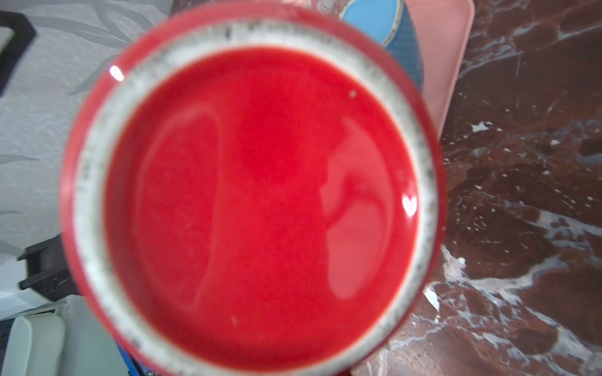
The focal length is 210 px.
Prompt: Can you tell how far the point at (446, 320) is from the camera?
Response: Approx. 19.4 centimeters

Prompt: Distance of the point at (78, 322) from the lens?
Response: Approx. 53.9 centimeters

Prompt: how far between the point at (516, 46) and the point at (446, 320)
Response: Approx. 24.8 centimeters

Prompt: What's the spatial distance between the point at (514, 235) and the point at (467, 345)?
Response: Approx. 9.8 centimeters

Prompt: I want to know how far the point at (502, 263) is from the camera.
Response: Approx. 18.2 centimeters

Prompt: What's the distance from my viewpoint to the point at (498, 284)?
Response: Approx. 18.1 centimeters

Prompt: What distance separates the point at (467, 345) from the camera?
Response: Approx. 18.5 centimeters

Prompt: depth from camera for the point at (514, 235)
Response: Approx. 18.1 centimeters

